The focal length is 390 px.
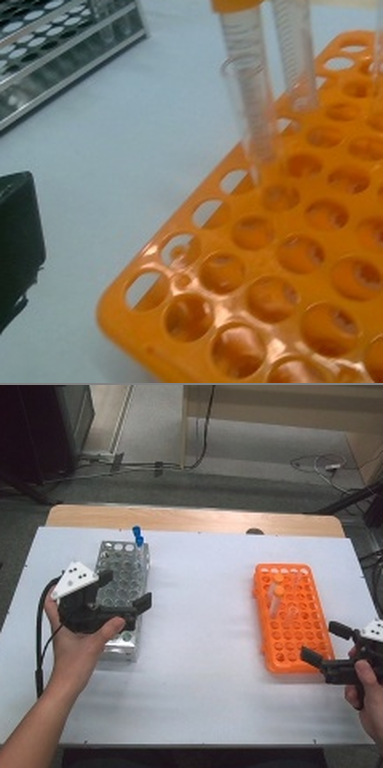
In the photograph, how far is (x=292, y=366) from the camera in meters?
0.126

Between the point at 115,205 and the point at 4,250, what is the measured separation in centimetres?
19.2

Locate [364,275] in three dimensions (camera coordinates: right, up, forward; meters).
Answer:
(0.064, -0.031, 0.142)

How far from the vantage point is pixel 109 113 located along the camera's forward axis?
0.350 m

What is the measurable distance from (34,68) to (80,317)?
0.251 m

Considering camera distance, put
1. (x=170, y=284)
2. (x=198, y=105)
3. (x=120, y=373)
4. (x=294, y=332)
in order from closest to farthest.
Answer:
(x=294, y=332)
(x=170, y=284)
(x=120, y=373)
(x=198, y=105)

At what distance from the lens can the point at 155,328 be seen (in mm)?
145

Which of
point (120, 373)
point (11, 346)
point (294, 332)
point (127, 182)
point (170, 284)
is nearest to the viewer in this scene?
point (294, 332)

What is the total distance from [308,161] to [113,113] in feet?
0.703

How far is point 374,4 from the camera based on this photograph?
41.8cm

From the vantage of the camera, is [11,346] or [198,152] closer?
[11,346]

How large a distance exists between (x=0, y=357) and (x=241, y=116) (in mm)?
177

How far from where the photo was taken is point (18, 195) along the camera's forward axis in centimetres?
7.9

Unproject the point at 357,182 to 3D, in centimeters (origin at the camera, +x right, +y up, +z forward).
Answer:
(7.4, 0.4, 17.0)

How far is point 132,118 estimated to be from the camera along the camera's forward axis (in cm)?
33.6

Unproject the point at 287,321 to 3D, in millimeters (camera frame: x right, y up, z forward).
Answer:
(34, -45, 135)

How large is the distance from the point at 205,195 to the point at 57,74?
0.269m

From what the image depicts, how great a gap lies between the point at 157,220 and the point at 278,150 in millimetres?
96

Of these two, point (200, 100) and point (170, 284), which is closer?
point (170, 284)

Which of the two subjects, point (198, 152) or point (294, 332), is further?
point (198, 152)

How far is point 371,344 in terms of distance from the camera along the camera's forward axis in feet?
0.405

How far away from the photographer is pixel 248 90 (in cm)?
16.7

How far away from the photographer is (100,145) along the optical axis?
0.320 m
